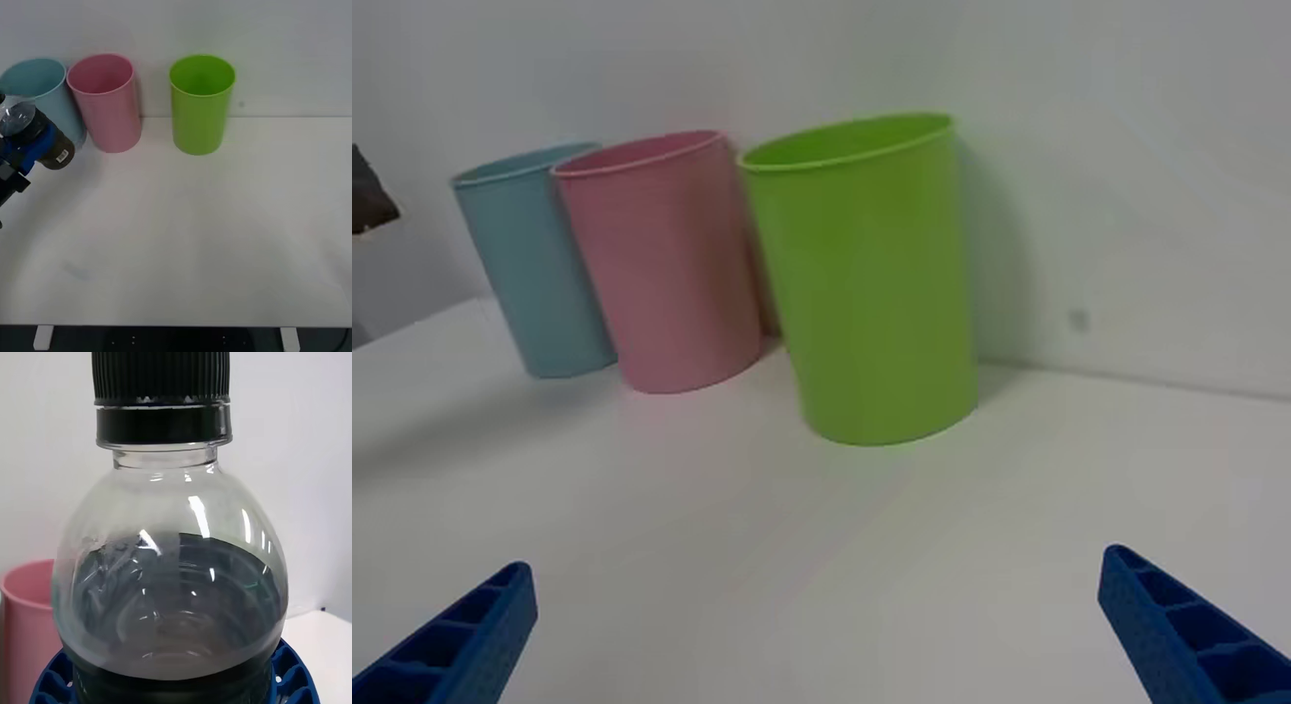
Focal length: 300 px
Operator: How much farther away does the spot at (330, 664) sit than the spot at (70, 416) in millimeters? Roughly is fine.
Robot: 263 mm
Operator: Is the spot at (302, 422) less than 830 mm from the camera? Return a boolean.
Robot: True
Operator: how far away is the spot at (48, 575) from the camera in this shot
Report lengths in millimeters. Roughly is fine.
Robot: 402 mm
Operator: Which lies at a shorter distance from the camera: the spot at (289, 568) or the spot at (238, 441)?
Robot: The spot at (238, 441)
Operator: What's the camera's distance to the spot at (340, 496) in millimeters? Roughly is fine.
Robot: 810 mm
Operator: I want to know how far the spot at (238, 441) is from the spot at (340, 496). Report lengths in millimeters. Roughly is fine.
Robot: 422 mm
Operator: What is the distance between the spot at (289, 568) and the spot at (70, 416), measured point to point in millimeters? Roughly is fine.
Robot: 632 mm
